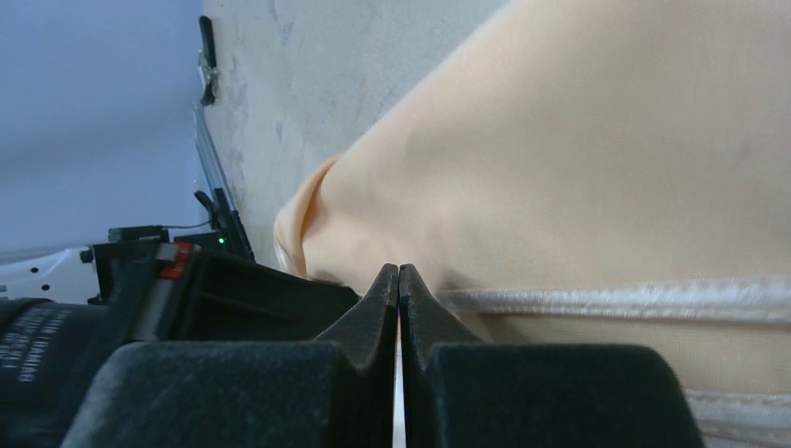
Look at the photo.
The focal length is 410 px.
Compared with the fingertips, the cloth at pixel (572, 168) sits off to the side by 0.046 m right.
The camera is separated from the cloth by 0.105 m.
